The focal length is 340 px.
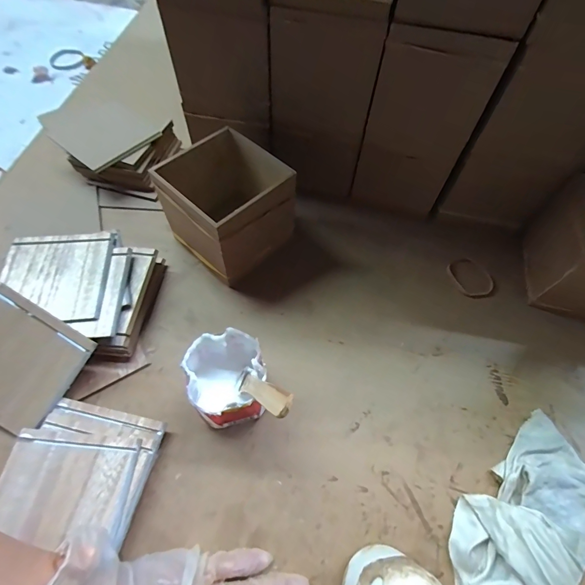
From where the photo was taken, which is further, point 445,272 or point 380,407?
point 445,272

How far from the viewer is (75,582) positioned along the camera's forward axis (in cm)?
21.3

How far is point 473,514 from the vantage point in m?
0.297

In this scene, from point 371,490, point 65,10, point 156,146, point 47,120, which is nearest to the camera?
point 371,490

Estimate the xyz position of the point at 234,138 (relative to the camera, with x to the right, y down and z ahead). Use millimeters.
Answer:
(-69, -185, 411)

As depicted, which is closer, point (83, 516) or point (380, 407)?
point (83, 516)

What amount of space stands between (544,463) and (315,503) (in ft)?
0.699

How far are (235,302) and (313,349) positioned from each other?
0.107 meters

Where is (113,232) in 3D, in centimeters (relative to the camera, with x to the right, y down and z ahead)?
(-21.0, -7.1, 40.2)

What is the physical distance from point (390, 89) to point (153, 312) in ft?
1.348

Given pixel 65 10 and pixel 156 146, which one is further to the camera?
pixel 65 10

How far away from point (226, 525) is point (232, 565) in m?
0.032

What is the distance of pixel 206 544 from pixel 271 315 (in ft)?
0.727

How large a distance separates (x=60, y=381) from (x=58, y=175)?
0.310m

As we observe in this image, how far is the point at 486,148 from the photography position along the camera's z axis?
0.475m

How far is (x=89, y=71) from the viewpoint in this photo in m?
0.650

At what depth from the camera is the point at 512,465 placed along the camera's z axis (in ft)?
1.016

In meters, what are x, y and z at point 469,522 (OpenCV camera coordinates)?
(0.152, 0.197, 0.293)

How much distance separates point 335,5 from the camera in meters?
0.356

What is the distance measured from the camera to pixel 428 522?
300 millimetres

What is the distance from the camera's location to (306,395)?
0.354 meters

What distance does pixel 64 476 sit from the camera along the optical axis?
0.288 metres

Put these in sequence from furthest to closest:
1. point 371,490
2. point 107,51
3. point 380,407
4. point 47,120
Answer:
point 107,51 → point 47,120 → point 380,407 → point 371,490
